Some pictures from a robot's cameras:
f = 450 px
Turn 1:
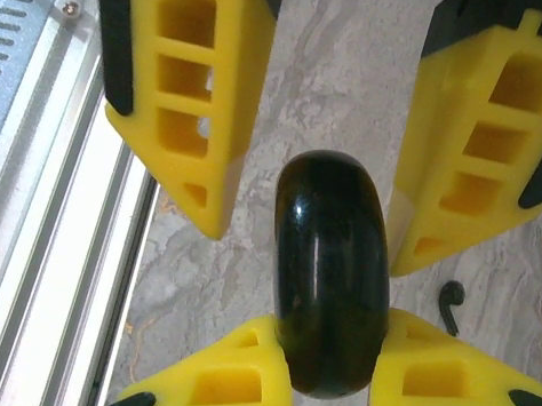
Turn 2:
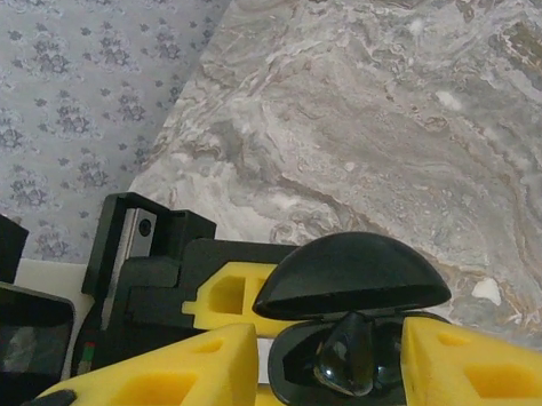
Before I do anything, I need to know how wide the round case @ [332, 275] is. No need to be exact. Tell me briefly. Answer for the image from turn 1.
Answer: roughly 2 centimetres
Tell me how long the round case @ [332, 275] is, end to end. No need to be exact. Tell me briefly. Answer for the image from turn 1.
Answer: around 5 centimetres
